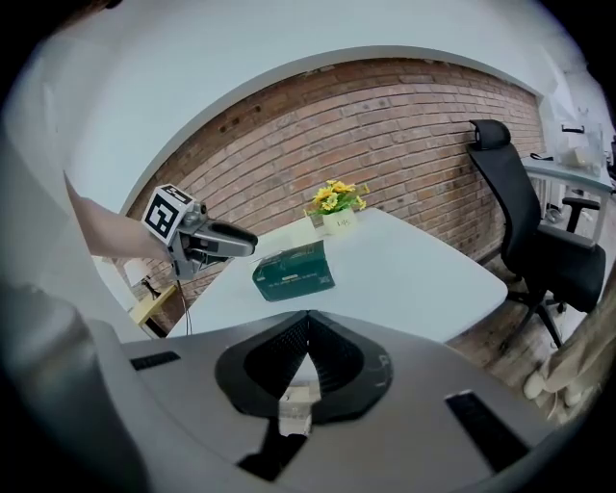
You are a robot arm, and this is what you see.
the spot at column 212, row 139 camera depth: 54 cm
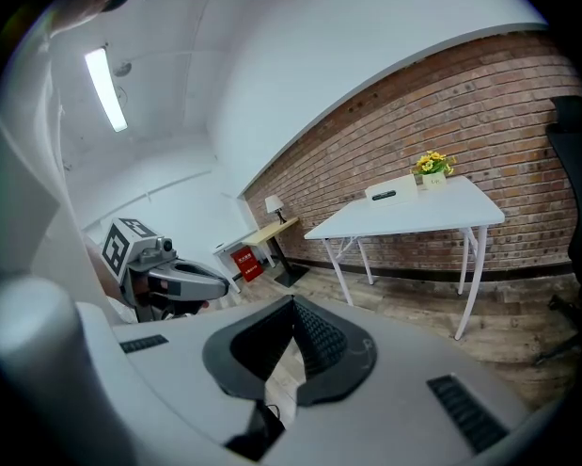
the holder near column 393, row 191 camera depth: 56 cm
